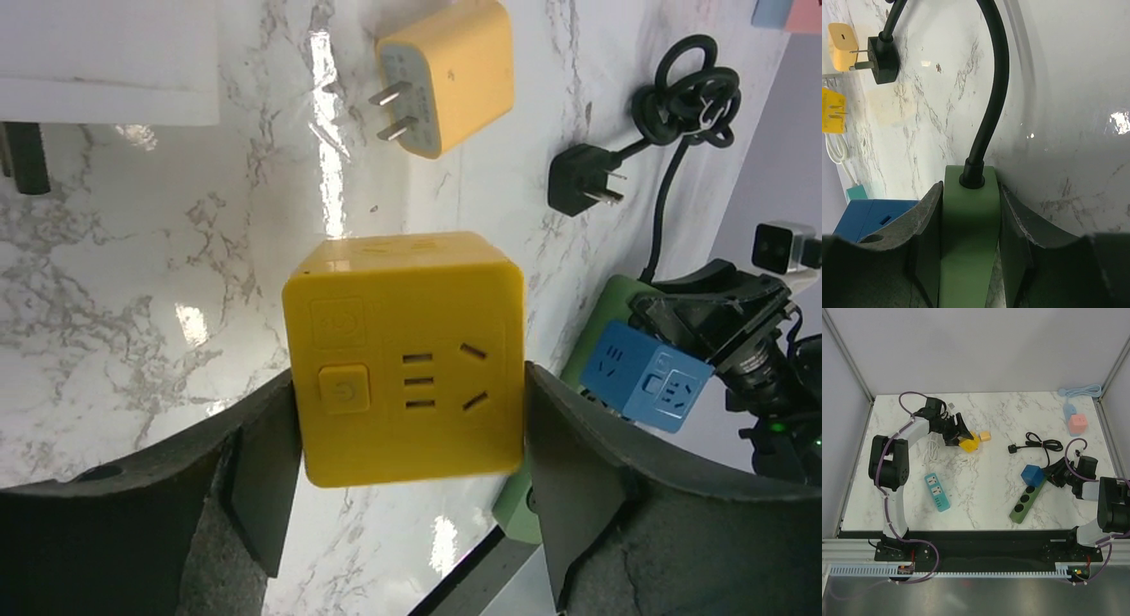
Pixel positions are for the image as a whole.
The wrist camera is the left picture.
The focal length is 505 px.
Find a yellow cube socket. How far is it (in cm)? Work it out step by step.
Pixel: (405, 372)
Edges: (291, 367), (524, 348)
Size in pixels = √((524 − 291)² + (367 − 348)²) = 234 px
Real size ≈ 5.5 cm
Distance = focal length × real size ÷ size in pixels = 505 × 5.5 ÷ 234 = 11.9 cm
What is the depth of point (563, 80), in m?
0.262
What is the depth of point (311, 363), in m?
0.117
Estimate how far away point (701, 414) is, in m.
0.850
